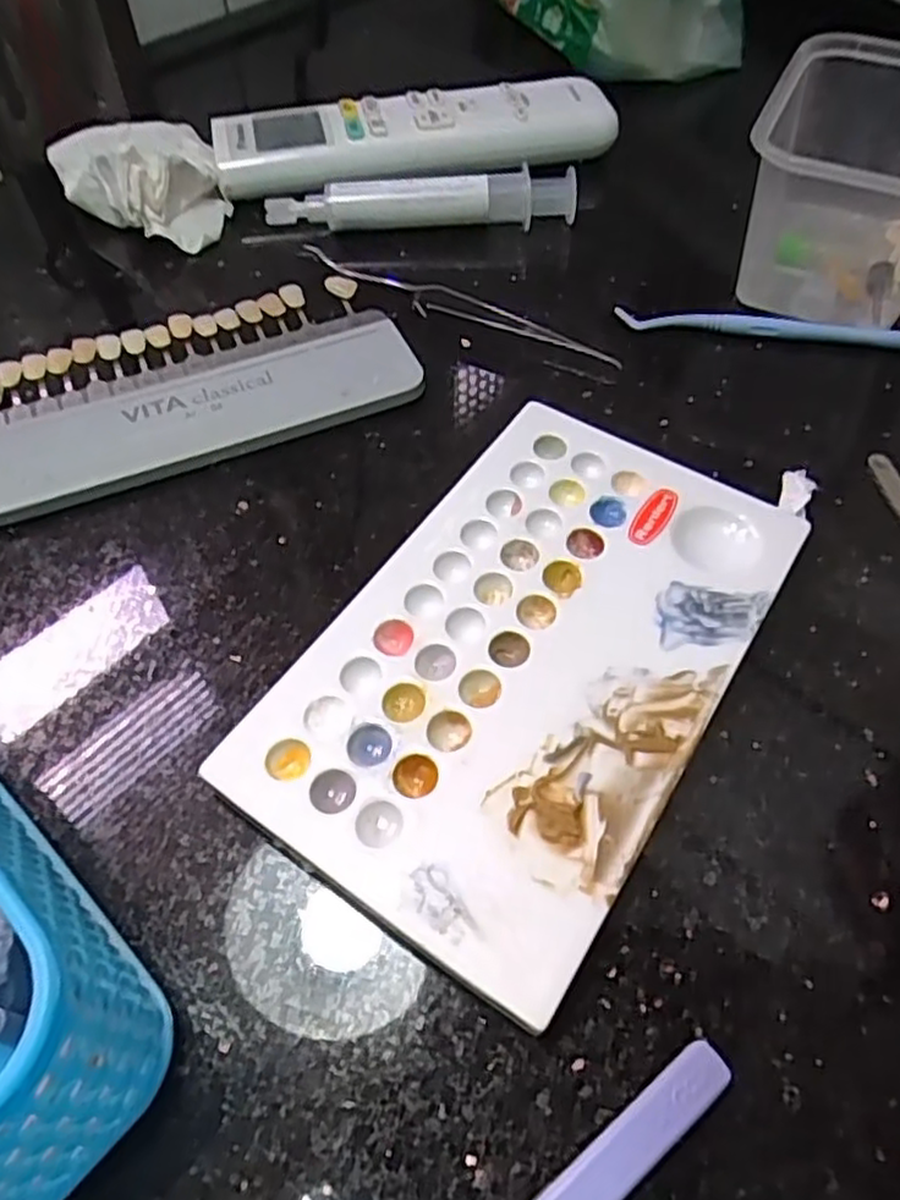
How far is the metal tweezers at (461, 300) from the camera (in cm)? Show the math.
Edges: (322, 266), (613, 356)
Actual size parallel to the image plane ≈ 11.2 cm
Size in pixels = √((613 − 322)² + (356 − 266)²) = 305 px
Focal length ≈ 780 px
Depth = focal length × actual size / size in pixels = 780 × 11.2 / 305 = 28.6 cm
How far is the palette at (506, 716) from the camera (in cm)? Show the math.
Edges: (796, 473), (505, 1014)
Actual size parallel to the image plane ≈ 16.1 cm
Size in pixels = √((796 − 505)² + (1014 − 473)²) = 614 px
Depth = focal length × actual size / size in pixels = 780 × 16.1 / 614 = 20.5 cm
